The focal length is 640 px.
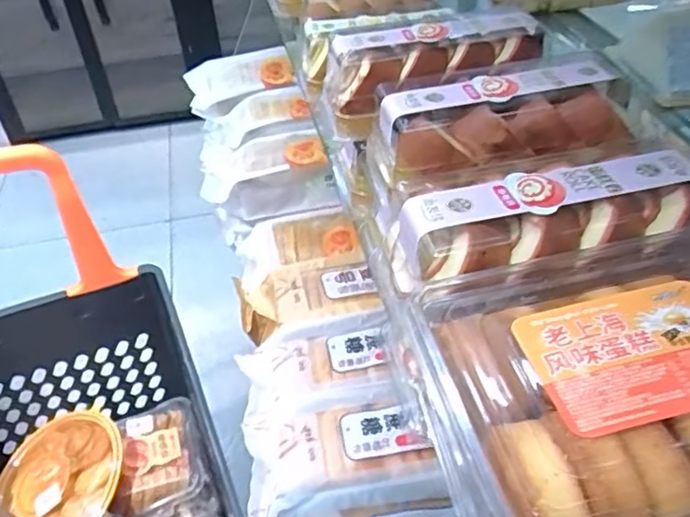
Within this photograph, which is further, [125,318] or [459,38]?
[125,318]

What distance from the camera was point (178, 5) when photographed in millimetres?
2124

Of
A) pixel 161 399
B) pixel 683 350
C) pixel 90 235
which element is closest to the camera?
pixel 683 350

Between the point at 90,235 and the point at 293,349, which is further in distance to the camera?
the point at 90,235

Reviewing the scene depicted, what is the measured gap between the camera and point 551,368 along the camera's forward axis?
28.7cm

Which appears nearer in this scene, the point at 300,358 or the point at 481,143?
the point at 481,143

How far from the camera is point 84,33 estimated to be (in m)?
2.104

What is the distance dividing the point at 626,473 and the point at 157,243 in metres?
1.818

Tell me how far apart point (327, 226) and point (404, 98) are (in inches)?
16.69

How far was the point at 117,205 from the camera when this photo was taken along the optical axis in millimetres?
2045

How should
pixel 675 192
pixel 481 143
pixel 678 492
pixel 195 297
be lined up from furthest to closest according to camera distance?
pixel 195 297, pixel 481 143, pixel 675 192, pixel 678 492

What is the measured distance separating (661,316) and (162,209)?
187.5 cm

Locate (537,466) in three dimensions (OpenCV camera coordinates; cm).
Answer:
(7.9, 8.5, 26.0)

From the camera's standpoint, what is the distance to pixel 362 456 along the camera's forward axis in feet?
1.995

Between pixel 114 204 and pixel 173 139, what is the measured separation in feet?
1.093

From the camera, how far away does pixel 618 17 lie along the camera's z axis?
0.812 m

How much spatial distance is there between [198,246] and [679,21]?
4.829 feet

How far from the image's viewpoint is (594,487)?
9.85 inches

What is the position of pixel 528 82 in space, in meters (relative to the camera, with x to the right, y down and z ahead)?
(0.136, -0.131, 0.471)

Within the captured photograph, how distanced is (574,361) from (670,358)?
41mm

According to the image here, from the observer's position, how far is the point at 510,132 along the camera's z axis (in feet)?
1.521

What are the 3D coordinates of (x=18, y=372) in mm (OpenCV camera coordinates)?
(-485, 169, 944)

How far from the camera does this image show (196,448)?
100.6cm
